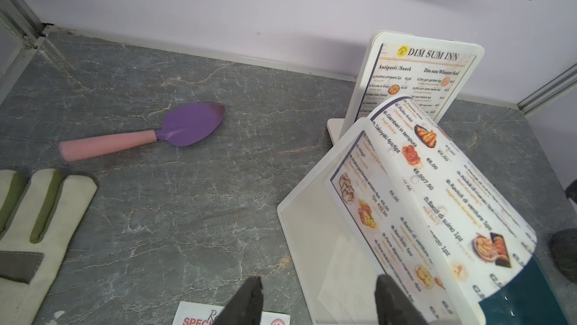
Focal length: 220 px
<question>If this image were split down the middle into two tiles, which tile would hold the purple trowel, right or left?</question>
<answer>left</answer>
<question>Would rotating the camera to the right push the purple trowel further from the centre of view?</question>
<answer>yes</answer>
